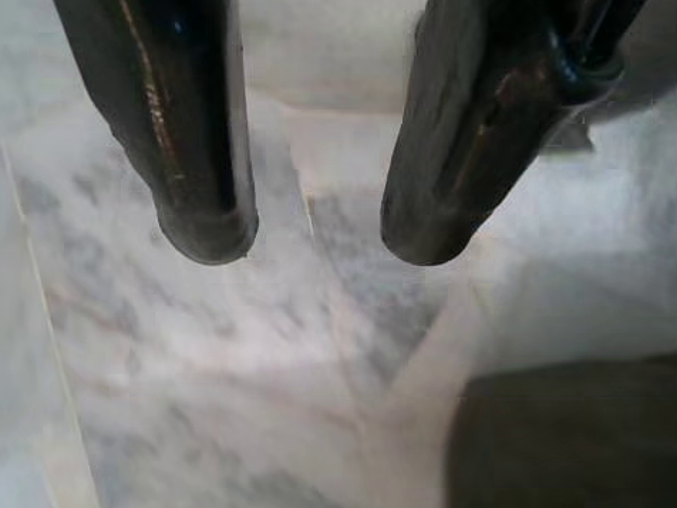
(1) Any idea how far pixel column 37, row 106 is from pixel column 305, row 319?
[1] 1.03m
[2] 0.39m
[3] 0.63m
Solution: 2
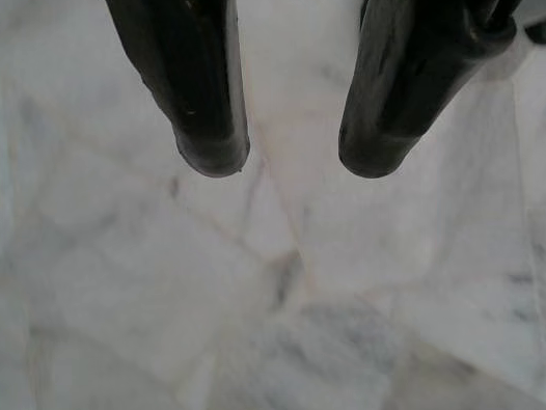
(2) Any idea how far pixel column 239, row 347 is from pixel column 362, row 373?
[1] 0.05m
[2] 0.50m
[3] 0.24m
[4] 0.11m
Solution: 3
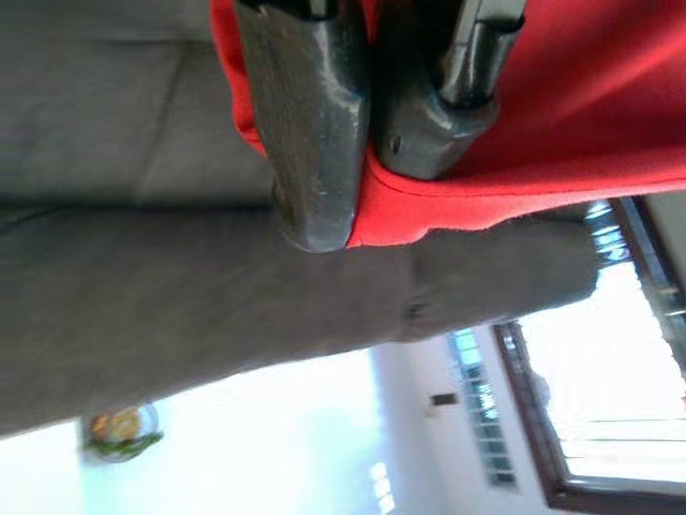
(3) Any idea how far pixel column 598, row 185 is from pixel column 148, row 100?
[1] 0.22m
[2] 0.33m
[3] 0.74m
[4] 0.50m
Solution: 4
